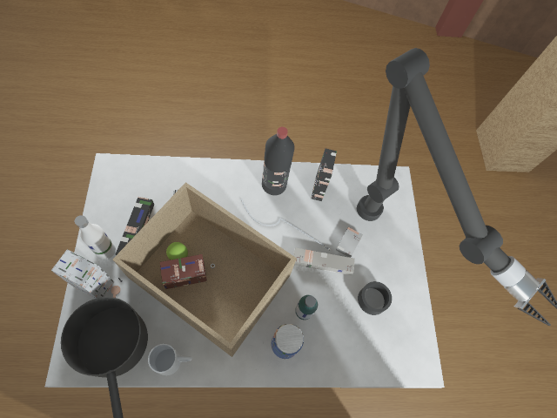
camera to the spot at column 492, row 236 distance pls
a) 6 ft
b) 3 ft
b
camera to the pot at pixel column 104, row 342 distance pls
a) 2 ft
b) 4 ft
b
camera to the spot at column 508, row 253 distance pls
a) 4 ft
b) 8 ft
b
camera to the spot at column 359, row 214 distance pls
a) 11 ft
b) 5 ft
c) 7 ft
b
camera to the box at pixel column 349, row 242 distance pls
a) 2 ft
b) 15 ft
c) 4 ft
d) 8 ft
c
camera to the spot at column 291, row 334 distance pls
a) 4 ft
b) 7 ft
a
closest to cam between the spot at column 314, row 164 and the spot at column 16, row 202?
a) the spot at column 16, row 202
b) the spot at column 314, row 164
b
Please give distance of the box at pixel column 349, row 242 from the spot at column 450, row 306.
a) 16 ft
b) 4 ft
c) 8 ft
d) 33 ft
b
